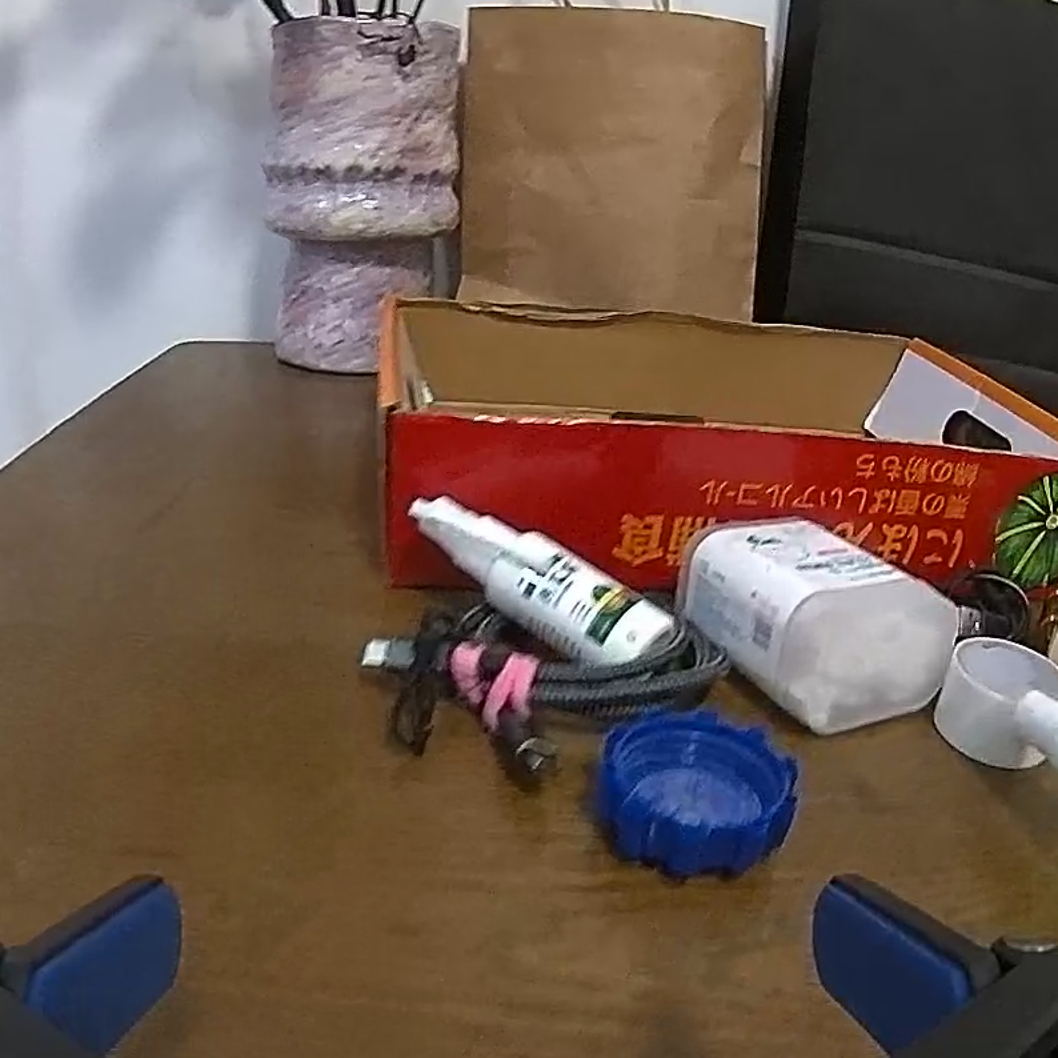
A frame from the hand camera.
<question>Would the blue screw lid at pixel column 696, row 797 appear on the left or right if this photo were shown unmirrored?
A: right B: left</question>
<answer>A</answer>
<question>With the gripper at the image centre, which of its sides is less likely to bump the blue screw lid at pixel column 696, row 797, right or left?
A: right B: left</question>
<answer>B</answer>
